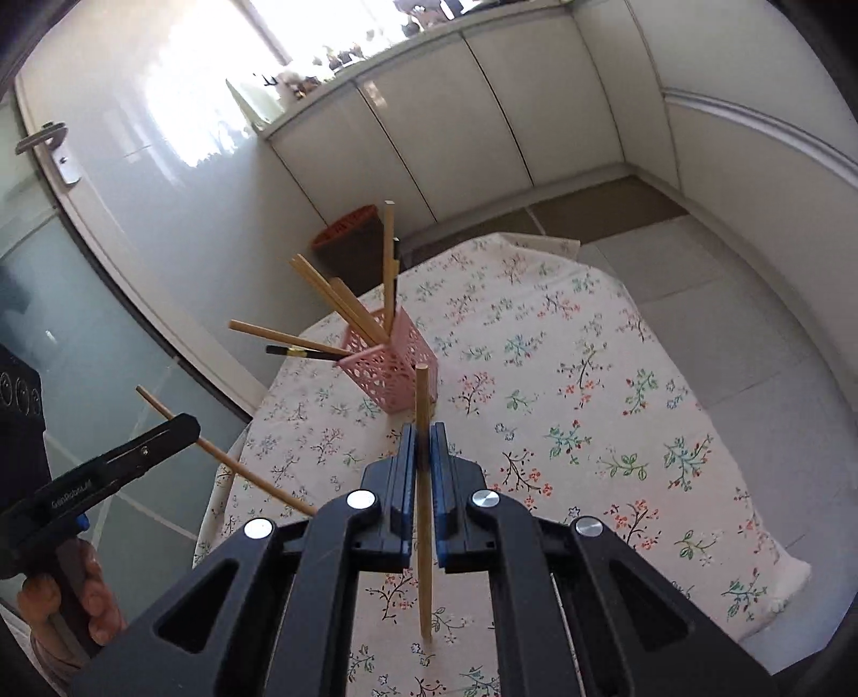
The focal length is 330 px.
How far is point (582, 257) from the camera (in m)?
0.822
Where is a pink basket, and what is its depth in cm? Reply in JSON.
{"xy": [382, 371], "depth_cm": 34.0}
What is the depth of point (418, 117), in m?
0.915
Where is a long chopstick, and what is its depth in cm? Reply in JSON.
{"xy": [421, 393], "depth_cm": 11.6}
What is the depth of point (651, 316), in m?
0.588
